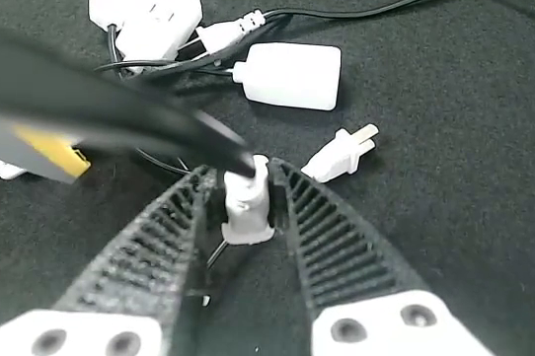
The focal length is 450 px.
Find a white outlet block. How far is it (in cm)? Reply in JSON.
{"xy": [289, 76], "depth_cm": 22.3}
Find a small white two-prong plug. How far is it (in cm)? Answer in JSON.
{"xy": [247, 210], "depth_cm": 12.0}
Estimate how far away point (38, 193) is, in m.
0.222
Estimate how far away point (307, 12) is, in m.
0.263
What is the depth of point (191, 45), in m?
0.255
